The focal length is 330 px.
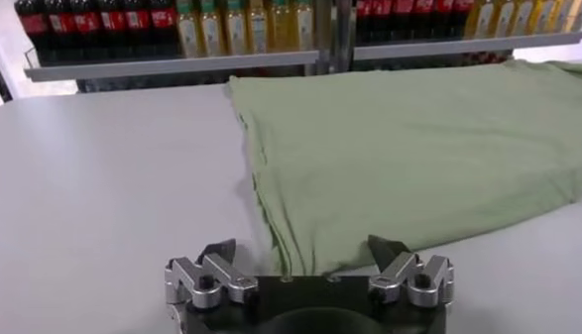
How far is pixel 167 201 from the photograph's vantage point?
288 millimetres

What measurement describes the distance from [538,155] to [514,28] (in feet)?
3.518

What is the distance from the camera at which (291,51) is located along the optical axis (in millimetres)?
1067

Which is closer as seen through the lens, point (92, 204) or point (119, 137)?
point (92, 204)

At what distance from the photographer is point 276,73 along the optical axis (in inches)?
50.45

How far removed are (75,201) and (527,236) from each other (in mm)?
375

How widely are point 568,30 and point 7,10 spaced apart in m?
2.224

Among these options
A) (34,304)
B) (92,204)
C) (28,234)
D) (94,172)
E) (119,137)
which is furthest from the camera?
(119,137)

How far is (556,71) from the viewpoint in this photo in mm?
571

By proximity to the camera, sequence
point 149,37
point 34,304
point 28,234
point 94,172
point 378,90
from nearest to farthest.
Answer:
point 34,304, point 28,234, point 94,172, point 378,90, point 149,37

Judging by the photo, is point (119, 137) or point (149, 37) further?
point (149, 37)

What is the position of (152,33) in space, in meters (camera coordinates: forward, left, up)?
(0.980, 0.422, 0.406)

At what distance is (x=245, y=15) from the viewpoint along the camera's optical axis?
100.5cm

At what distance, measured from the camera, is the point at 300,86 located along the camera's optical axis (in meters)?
0.525

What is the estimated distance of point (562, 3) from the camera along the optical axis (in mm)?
1133

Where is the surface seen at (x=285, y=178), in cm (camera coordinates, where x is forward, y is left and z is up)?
(31.1, 0.6, -1.1)

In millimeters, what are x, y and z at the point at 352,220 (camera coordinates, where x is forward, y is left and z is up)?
(261, -49, -42)

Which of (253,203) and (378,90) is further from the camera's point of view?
(378,90)

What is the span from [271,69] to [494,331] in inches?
47.01

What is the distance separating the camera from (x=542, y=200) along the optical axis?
278mm

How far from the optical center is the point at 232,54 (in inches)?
40.94

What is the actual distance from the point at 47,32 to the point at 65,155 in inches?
32.25

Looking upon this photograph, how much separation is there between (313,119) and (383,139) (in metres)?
0.095
